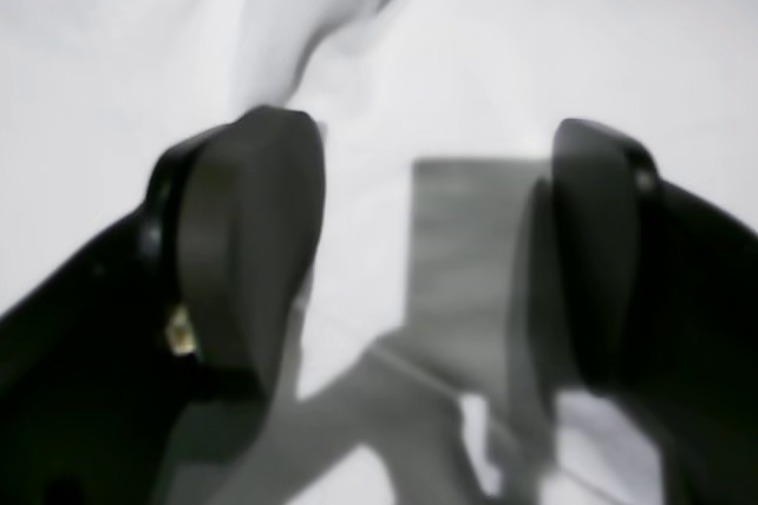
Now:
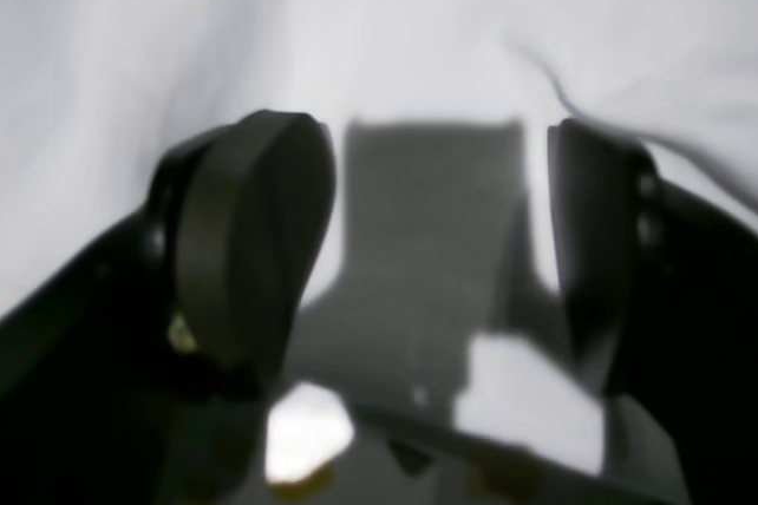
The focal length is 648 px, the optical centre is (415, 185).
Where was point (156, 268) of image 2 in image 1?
on the gripper
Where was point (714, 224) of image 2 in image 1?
on the gripper
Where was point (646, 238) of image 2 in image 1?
on the gripper
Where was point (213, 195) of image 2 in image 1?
on the gripper
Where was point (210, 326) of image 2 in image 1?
on the gripper
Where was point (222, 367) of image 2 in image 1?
on the gripper
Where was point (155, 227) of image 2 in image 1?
on the gripper
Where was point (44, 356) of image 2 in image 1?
on the gripper
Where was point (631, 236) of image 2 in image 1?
on the gripper
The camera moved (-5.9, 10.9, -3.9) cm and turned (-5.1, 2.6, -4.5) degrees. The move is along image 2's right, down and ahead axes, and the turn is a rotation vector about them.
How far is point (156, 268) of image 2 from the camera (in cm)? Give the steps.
Match in image 1: it moves with the camera, so can't triangulate
Depth ≈ 8.2 cm
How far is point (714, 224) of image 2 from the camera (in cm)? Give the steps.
Match in image 1: it moves with the camera, so can't triangulate
Depth ≈ 8.0 cm
